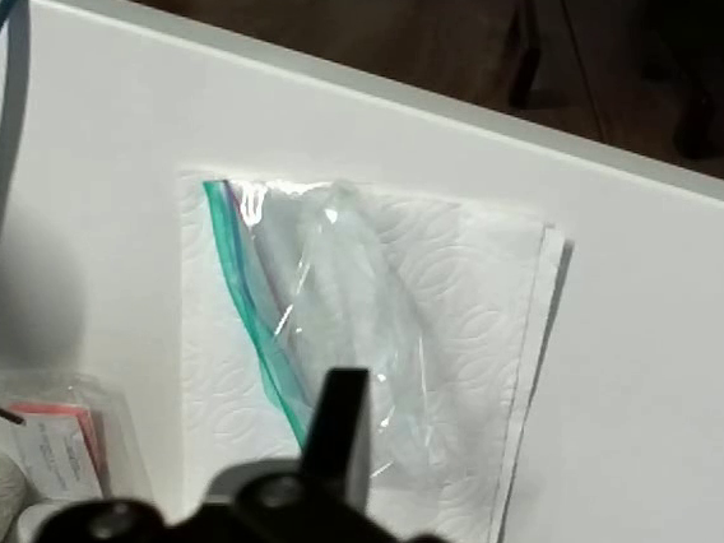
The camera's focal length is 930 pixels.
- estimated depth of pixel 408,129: 438 millimeters
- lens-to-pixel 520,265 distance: 459 millimeters
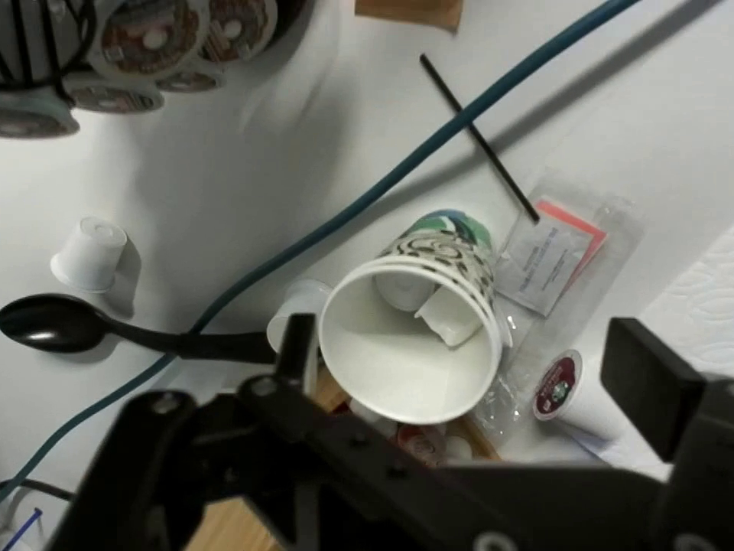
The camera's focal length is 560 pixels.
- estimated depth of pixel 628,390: 149 millimeters
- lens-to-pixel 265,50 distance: 352 millimeters
